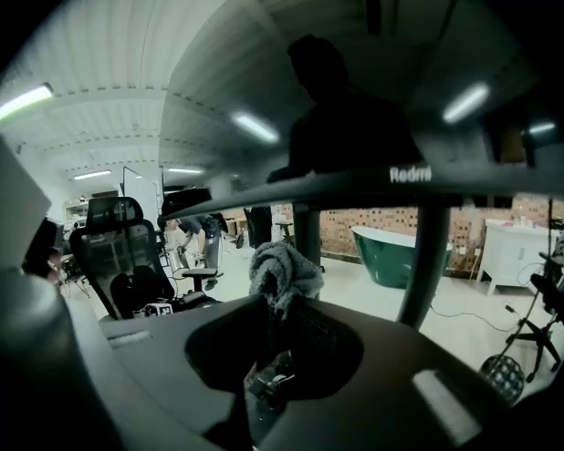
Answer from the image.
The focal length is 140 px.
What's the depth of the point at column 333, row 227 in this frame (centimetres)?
The distance between the lens and the point at column 333, row 227 is 237 centimeters.

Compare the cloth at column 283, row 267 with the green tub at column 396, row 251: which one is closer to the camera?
Between the cloth at column 283, row 267 and the green tub at column 396, row 251, the one more in the foreground is the cloth.

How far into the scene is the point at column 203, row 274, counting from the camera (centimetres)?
Along the camera's viewing axis, the point at column 203, row 274 is 70 centimeters out.

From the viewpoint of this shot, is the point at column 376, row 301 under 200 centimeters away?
Yep.

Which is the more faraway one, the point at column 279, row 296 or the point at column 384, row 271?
Of the pair the point at column 279, row 296 and the point at column 384, row 271, the one farther out is the point at column 384, row 271.

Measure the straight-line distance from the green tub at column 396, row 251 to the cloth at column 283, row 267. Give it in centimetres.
The real-world distance between the green tub at column 396, row 251 and the cloth at column 283, row 267 is approximately 169 centimeters.

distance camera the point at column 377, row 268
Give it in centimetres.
The point at column 377, row 268 sits 143 centimeters from the camera.

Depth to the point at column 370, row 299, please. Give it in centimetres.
The point at column 370, row 299 is at a depth of 125 centimeters.

